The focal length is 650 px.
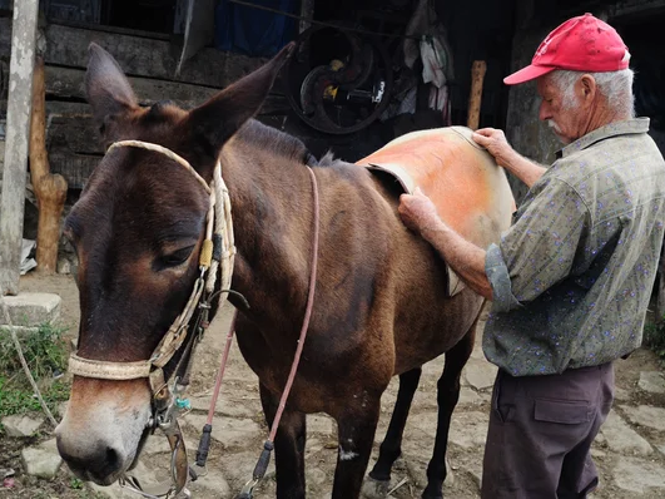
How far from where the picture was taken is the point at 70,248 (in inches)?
285

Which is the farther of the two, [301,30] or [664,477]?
[301,30]

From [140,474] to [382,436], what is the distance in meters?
1.54

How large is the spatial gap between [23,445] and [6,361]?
771mm

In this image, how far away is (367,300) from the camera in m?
2.45

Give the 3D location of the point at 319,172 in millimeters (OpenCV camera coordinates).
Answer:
(-49, -300, 2531)

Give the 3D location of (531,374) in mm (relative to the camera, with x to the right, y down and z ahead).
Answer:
(647, 405, 2129)

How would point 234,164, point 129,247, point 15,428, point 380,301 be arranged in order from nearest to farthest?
point 129,247
point 234,164
point 380,301
point 15,428

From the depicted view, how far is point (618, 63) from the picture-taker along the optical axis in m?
2.03

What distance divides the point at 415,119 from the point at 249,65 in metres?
2.29

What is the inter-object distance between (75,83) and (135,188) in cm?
669

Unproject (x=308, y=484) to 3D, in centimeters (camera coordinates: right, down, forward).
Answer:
(-13, 132, 366)

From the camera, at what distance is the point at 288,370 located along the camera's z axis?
8.10 ft

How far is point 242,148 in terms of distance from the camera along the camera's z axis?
2.21 meters

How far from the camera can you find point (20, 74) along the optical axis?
4426 mm

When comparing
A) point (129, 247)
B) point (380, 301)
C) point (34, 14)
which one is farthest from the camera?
point (34, 14)

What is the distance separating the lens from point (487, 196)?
11.3 feet

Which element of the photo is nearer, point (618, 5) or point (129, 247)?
point (129, 247)

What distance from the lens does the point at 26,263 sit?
21.7 feet

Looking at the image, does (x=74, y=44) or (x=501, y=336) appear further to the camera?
(x=74, y=44)

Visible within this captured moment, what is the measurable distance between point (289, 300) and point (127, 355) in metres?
0.69

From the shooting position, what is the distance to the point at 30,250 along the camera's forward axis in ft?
22.4

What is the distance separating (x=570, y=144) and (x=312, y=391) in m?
1.29
